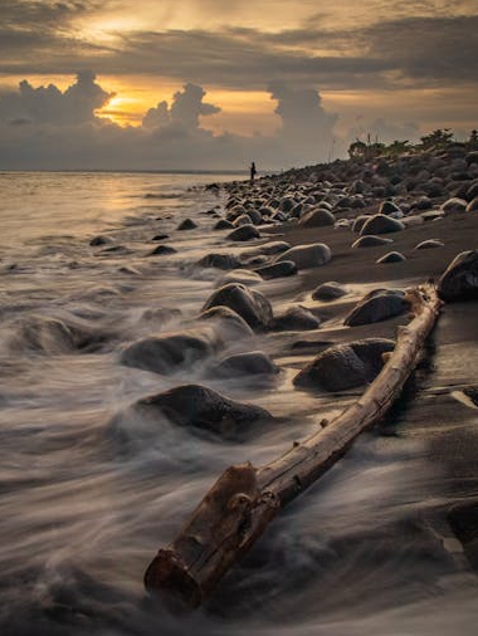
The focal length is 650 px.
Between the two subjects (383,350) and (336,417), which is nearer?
(336,417)

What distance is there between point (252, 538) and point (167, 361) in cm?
288

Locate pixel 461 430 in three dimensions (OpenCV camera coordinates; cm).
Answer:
(99, 50, 297)

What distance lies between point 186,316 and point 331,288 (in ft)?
5.12

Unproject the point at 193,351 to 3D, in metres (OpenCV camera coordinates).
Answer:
(-0.34, 0.25, 4.89)

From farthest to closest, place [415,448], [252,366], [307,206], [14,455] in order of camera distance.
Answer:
1. [307,206]
2. [252,366]
3. [14,455]
4. [415,448]

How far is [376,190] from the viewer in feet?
65.1

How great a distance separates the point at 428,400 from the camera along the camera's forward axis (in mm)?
3401

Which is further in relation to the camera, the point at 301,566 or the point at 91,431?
the point at 91,431

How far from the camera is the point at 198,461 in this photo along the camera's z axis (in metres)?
3.21

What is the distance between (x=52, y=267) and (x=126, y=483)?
9221 millimetres

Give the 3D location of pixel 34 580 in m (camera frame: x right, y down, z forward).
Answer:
(-0.71, 0.91, 2.25)

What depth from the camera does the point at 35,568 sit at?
2.34m

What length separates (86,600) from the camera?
81.8 inches

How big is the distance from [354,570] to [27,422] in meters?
2.50

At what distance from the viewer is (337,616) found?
6.32 feet

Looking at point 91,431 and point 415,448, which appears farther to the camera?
point 91,431

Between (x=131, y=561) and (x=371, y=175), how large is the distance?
993 inches

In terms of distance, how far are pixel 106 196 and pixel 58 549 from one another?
37.5 m

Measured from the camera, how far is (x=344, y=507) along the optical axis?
8.16 feet

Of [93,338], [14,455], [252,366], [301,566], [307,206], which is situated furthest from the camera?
[307,206]

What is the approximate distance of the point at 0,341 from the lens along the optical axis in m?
5.82

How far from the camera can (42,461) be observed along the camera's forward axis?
11.2 feet
